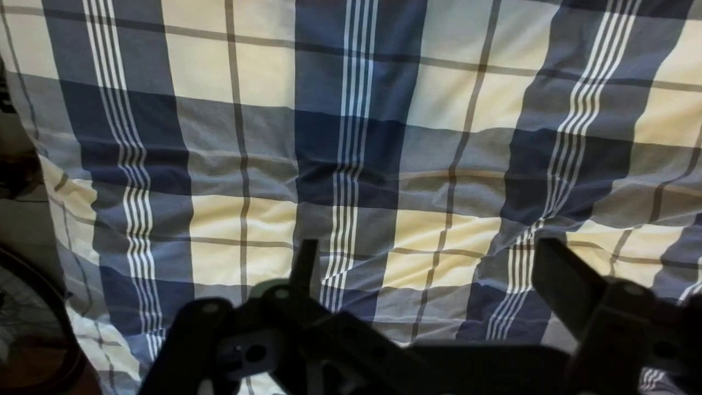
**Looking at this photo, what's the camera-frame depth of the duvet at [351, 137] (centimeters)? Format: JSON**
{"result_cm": 54.9}

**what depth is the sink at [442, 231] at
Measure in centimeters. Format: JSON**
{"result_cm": null}

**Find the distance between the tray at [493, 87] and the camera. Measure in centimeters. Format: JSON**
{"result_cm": null}

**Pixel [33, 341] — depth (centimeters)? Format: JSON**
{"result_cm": 151.0}

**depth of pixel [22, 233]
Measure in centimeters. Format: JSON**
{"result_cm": 127.8}

